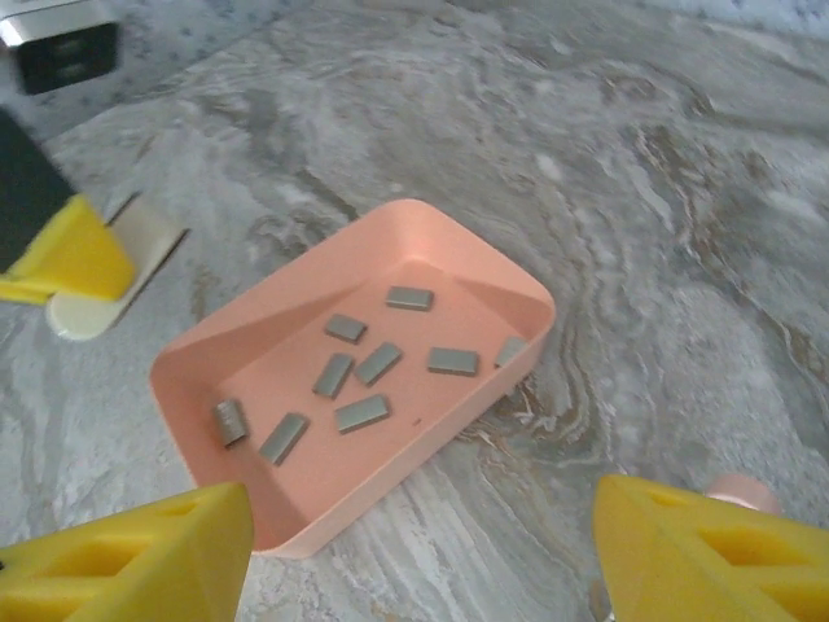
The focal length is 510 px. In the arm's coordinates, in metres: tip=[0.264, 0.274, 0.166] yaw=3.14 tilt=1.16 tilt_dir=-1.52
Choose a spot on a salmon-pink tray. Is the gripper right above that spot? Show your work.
Salmon-pink tray: at (261, 353)
Spot straight below the gripper: below the image
Error right in the image ~ -0.113 m
Error up in the image ~ 0.145 m
Image right, in the arm's axes = (cos(yaw), sin(yaw)) = (cos(3.14), sin(3.14)) = (-1.000, 0.002)
Image up, in the arm's axes = (-sin(yaw), cos(yaw)) = (-0.002, -1.000)
Move = error right * image right + error up * image up = -0.113 * (-1.000, 0.002) + 0.145 * (-0.002, -1.000) = (0.113, -0.145) m
Goal = tip + move = (0.264, 0.274) + (0.113, -0.145) = (0.377, 0.129) m
Distance to move = sqrt(0.113**2 + (-0.145)**2) = 0.184 m
Lined up (within 0.02 m)? 0.184 >= 0.02, so no
